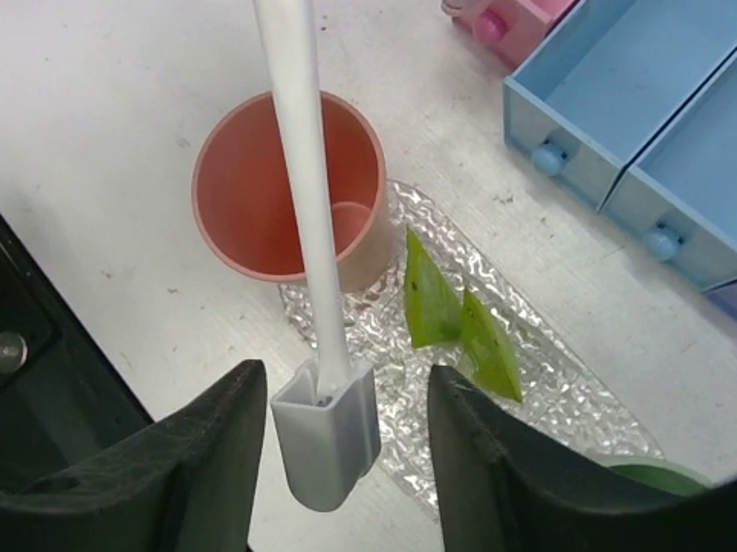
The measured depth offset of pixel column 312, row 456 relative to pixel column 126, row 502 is six centimetres.
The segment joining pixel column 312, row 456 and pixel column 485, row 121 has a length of thirty-one centimetres.
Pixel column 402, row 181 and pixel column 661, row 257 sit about sixteen centimetres from each other.
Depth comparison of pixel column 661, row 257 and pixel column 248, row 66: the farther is pixel column 248, row 66.
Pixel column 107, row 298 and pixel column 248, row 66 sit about nineteen centimetres from each other.
